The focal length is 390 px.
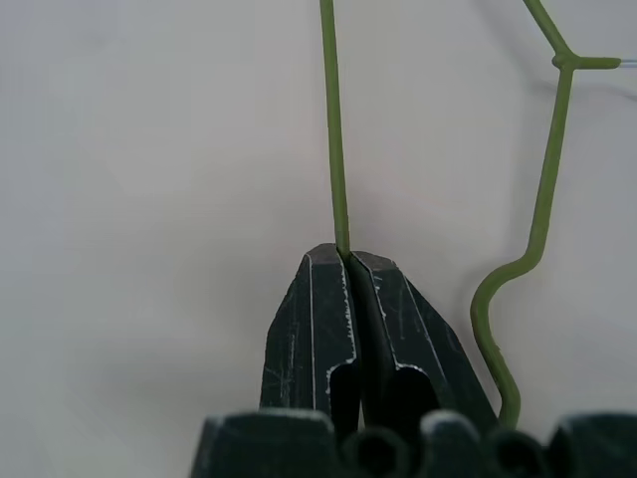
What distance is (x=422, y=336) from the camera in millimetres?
64

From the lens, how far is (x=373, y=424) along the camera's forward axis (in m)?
0.064

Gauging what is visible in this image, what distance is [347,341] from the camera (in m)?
0.062

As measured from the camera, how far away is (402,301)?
0.068m

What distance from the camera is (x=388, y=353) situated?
6.2 centimetres

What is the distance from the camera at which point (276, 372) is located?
0.061 m

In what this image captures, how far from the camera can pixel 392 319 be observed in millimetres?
65

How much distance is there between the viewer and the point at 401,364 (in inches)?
2.34

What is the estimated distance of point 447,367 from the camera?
0.060 meters

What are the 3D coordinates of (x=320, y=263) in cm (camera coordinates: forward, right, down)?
(7.7, 0.1, 0.5)
